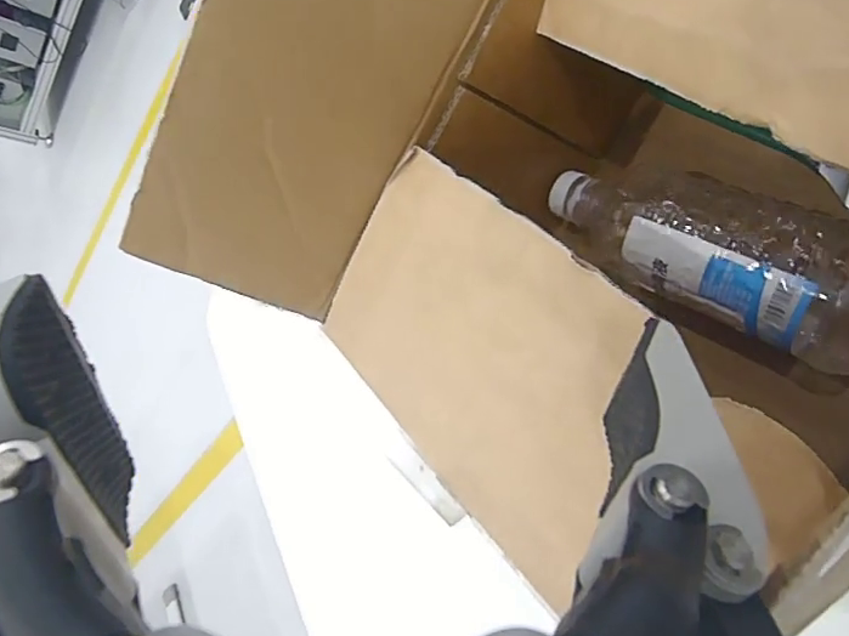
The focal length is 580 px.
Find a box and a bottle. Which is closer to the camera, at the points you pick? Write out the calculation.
Box: pixel (371, 13), depth: about 28.2 cm
Bottle: pixel (819, 285), depth: about 25.0 cm
Depths: 25.0 < 28.2
Answer: bottle
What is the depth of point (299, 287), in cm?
34.2
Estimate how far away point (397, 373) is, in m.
0.301
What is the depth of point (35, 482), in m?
0.083
